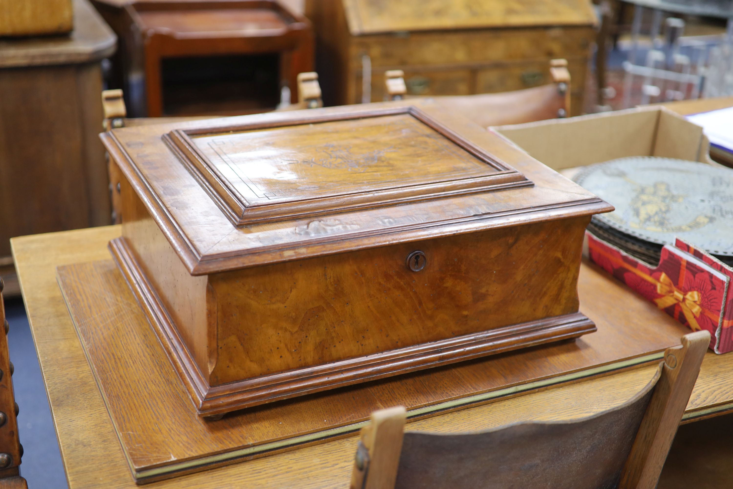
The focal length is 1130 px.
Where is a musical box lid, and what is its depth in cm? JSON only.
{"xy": [333, 182], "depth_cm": 142.1}
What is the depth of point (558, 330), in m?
1.47
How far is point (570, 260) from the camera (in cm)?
146.4
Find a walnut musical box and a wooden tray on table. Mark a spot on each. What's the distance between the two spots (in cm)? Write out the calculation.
Walnut musical box: at (340, 248), depth ≈ 129.6 cm
Wooden tray on table: at (326, 413), depth ≈ 134.6 cm
Gap in the image plane ≈ 19.8 cm
Depth gap = 134.6 - 129.6 = 5.0 cm
Straight-line distance = √(gap in the image plane² + depth gap²) = √(19.8² + 5.0²) = 20.4 cm
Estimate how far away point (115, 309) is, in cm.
152.7
